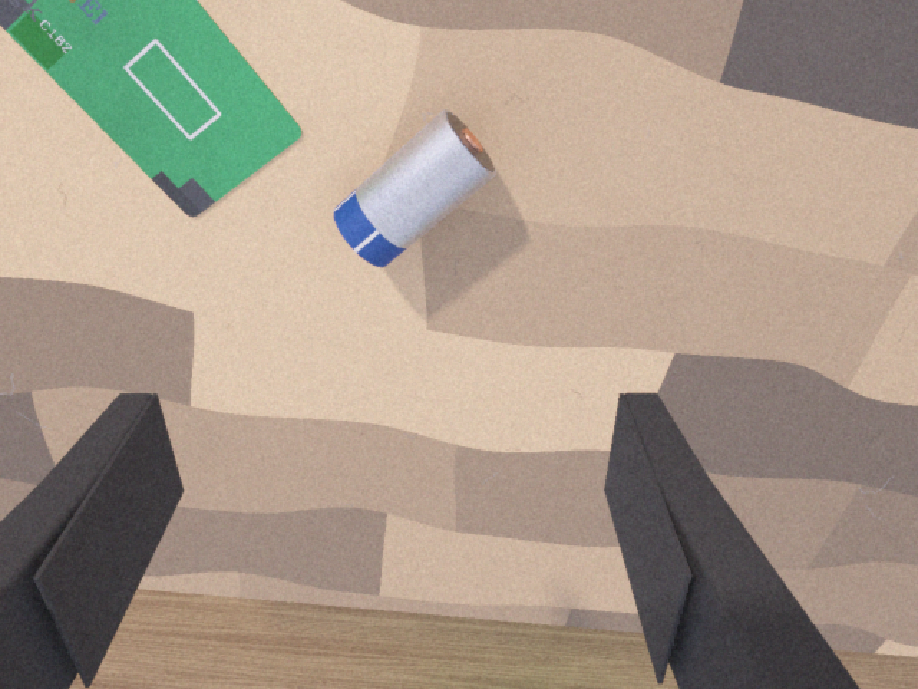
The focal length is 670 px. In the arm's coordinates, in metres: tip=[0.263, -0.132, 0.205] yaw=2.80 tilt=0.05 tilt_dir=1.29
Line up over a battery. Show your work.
Battery: pixel (413, 190)
Going straight down, the gripper lands at: (417, 191)
Error right in the image: about -0.001 m
Error up in the image: about 0.001 m
Image right, in the arm's axes = (cos(yaw), sin(yaw)) = (cos(2.80), sin(2.80)) = (-0.942, 0.335)
Image up, in the arm's axes = (-sin(yaw), cos(yaw)) = (-0.335, -0.942)
Move = error right * image right + error up * image up = -0.001 * (-0.942, 0.335) + 0.001 * (-0.335, -0.942) = (0.001, -0.001) m
New position = tip + move = (0.263, -0.132) + (0.001, -0.001) = (0.264, -0.133) m
Distance to move = sqrt(0.001^2 + (-0.001)^2) = 0.001 m
Lined up before the move (within 0.02 m)? 0.001 < 0.02, so yes
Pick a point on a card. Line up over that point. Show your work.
Card: pixel (159, 89)
Going straight down, the gripper lands at: (417, 191)
Error right in the image: about -0.083 m
Error up in the image: about 0.025 m
Image right, in the arm's axes = (cos(yaw), sin(yaw)) = (cos(2.80), sin(2.80)) = (-0.942, 0.335)
Image up, in the arm's axes = (-sin(yaw), cos(yaw)) = (-0.335, -0.942)
Move = error right * image right + error up * image up = -0.083 * (-0.942, 0.335) + 0.025 * (-0.335, -0.942) = (0.070, -0.051) m
New position = tip + move = (0.263, -0.132) + (0.070, -0.051) = (0.333, -0.183) m
Distance to move = sqrt(0.070^2 + (-0.051)^2) = 0.087 m
Lined up before the move (within 0.02 m)? 0.087 >= 0.02, so no
